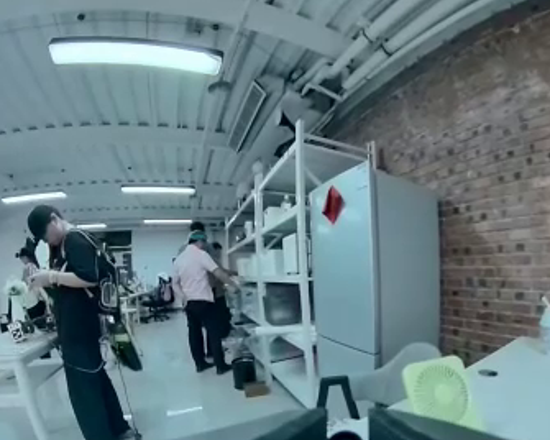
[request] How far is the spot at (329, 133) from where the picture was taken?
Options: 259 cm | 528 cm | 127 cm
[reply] 259 cm
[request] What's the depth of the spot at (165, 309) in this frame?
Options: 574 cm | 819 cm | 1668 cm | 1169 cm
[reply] 574 cm
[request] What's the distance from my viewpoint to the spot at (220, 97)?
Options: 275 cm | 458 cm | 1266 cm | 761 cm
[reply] 275 cm
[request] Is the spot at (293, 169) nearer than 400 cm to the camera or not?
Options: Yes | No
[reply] Yes
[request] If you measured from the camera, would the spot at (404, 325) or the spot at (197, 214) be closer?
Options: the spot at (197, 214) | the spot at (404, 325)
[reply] the spot at (404, 325)
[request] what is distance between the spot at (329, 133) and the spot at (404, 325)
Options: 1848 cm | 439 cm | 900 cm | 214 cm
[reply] 214 cm
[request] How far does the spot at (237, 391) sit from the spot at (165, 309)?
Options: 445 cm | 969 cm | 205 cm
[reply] 445 cm
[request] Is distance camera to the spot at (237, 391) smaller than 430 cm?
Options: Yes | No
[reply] Yes
